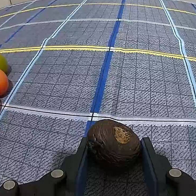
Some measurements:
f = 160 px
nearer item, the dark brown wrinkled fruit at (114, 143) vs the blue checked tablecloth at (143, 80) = The dark brown wrinkled fruit
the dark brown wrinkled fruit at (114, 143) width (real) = 0.038 m
